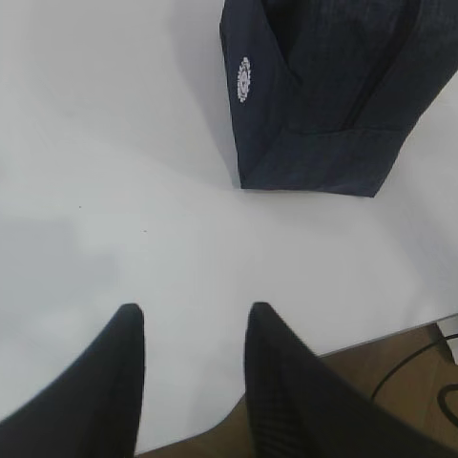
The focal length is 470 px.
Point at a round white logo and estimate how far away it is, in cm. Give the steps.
Location: (244, 76)
Endpoints: (242, 102), (245, 57)
Size in pixels = √((245 - 242)² + (102 - 57)²) = 45 px
Physical size ≈ 3.4 cm
Depth = focal length × physical size / size in pixels = 470 × 3.4 / 45 = 35.5 cm
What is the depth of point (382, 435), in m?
0.066
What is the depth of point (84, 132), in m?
0.419
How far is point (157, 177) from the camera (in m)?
0.404
